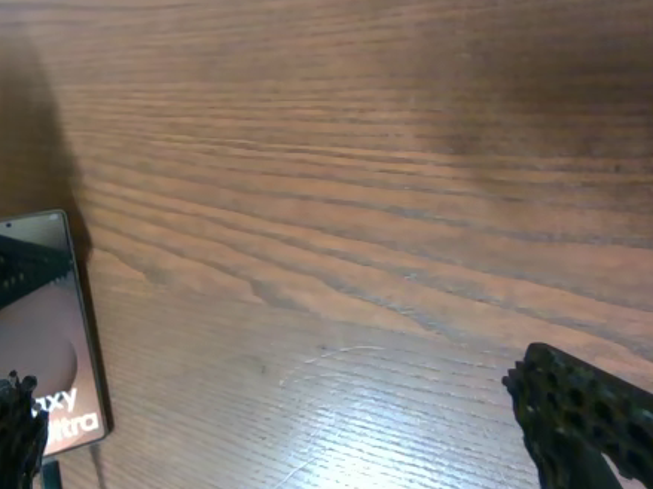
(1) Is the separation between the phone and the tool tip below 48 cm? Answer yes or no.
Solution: yes
